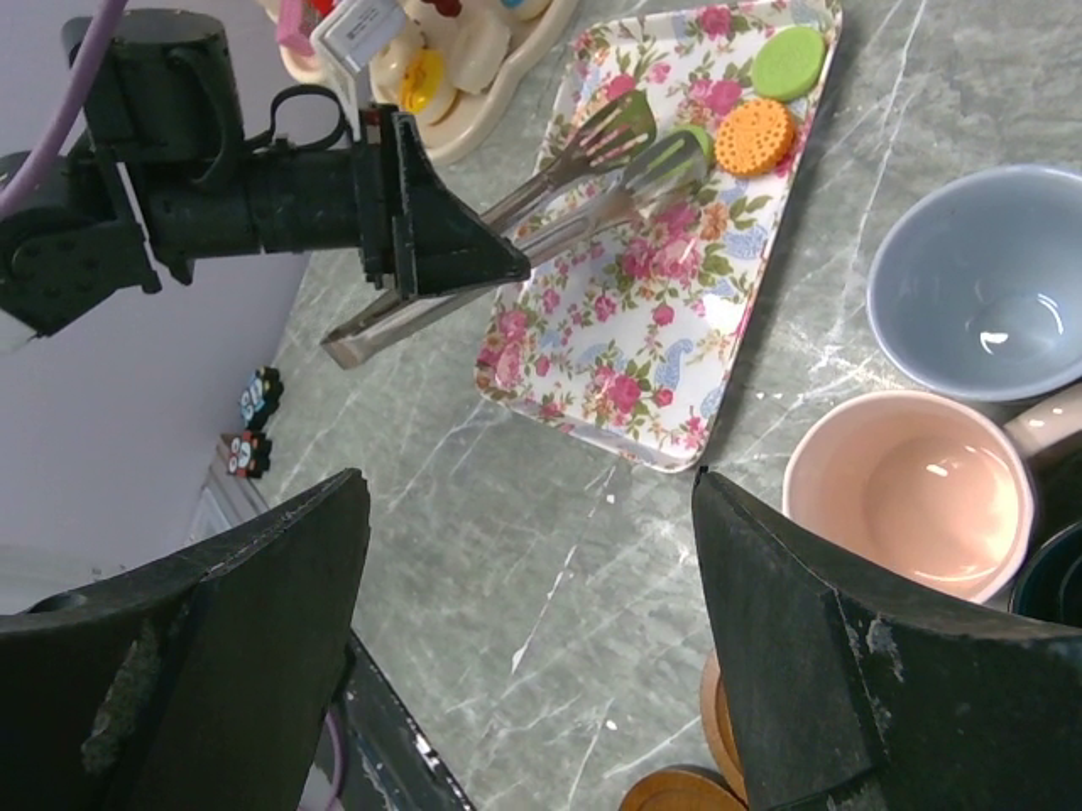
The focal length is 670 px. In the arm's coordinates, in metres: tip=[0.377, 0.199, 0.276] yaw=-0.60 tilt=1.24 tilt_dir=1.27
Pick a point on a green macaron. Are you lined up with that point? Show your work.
Green macaron: at (786, 68)
Where the gripper would land, going straight down: (860, 530)
Gap right in the picture ≈ -0.013 m
Gap up in the picture ≈ 0.272 m
Picture right, in the arm's axes = (cos(yaw), sin(yaw)) = (cos(-0.60), sin(-0.60)) = (0.825, -0.565)
Picture up, in the arm's axes = (-sin(yaw), cos(yaw)) = (0.565, 0.825)
Move = gap right × picture right + gap up × picture up = -0.013 × (0.825, -0.565) + 0.272 × (0.565, 0.825) = (0.143, 0.232) m
Goal = tip + move = (0.377, 0.199) + (0.143, 0.232) = (0.520, 0.431) m
Length of the move = √(0.143² + 0.232²) = 0.273 m
Lined up (within 0.02 m)? 0.273 ≥ 0.02, so no
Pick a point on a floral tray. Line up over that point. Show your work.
Floral tray: at (611, 347)
Where the gripper would land, going straight down: (860, 530)
Gap right in the picture ≈ -0.156 m
Gap up in the picture ≈ 0.131 m
Picture right, in the arm's axes = (cos(yaw), sin(yaw)) = (cos(-0.60), sin(-0.60)) = (0.825, -0.565)
Picture up, in the arm's axes = (-sin(yaw), cos(yaw)) = (0.565, 0.825)
Move = gap right × picture right + gap up × picture up = -0.156 × (0.825, -0.565) + 0.131 × (0.565, 0.825) = (-0.055, 0.196) m
Goal = tip + move = (0.377, 0.199) + (-0.055, 0.196) = (0.322, 0.395) m
Length of the move = √((-0.055)² + 0.196²) = 0.204 m
Lined up before the move (within 0.02 m)? 0.204 ≥ 0.02, so no
